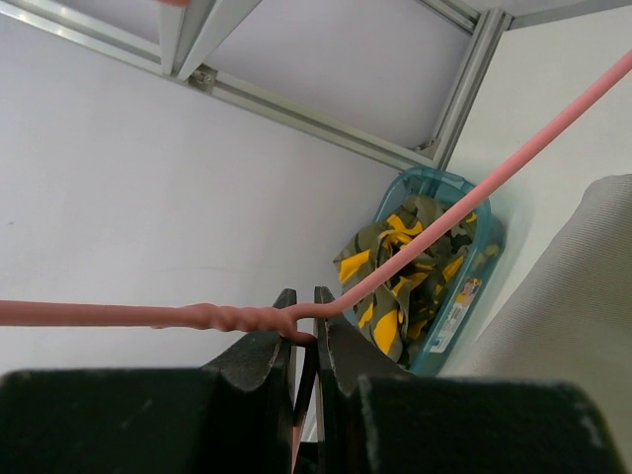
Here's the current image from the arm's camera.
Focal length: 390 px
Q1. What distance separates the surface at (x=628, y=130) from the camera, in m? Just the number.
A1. 0.450

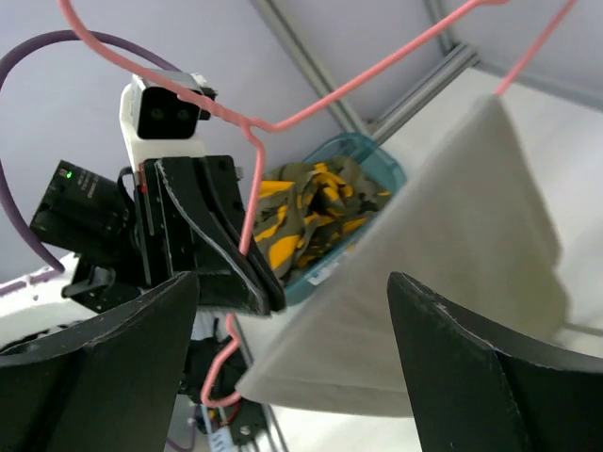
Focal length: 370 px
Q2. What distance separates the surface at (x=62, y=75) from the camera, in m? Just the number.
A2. 0.545

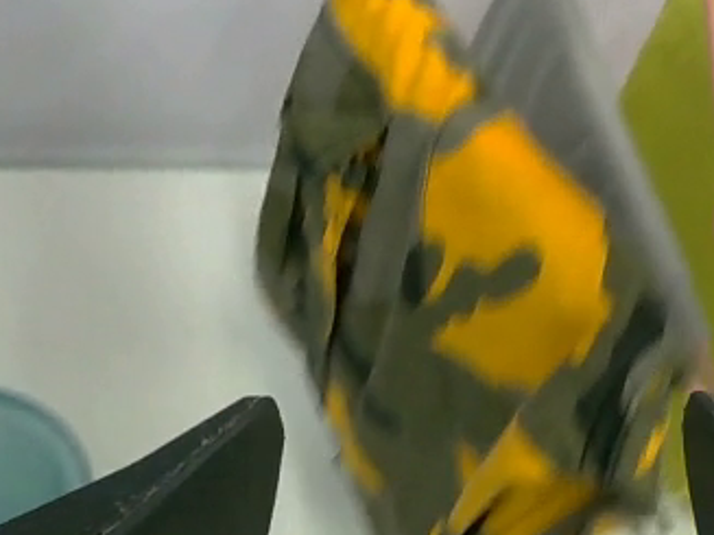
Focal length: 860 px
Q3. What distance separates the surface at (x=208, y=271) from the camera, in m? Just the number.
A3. 0.688

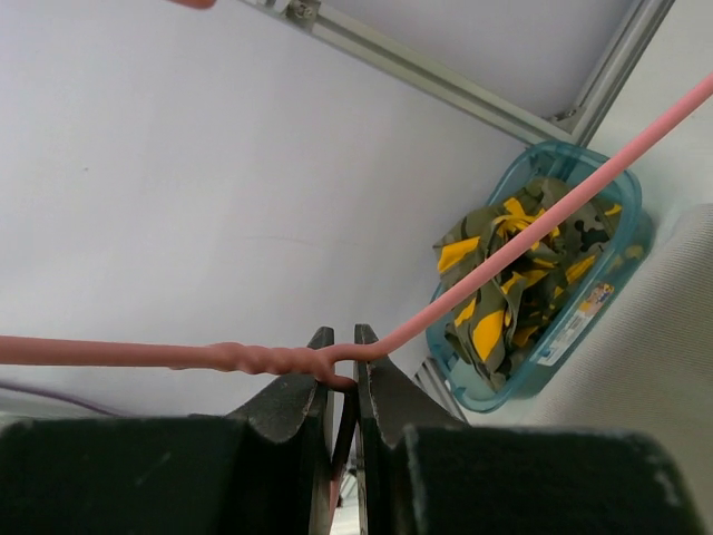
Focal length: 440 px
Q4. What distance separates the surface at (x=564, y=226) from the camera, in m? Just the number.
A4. 0.555

